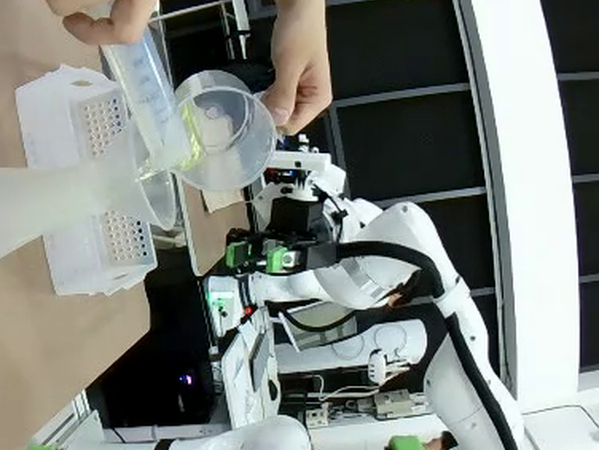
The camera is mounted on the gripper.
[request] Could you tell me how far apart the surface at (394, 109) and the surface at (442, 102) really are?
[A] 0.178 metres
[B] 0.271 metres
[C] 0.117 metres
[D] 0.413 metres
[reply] D
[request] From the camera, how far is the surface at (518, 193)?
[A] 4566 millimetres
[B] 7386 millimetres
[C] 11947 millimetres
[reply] A
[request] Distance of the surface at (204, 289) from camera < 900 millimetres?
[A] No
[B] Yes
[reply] A
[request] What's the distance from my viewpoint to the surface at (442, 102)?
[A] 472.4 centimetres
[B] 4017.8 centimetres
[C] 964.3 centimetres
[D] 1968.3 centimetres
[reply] A
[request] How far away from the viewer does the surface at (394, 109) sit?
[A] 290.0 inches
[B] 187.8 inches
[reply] B
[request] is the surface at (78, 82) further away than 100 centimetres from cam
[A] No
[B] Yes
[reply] A
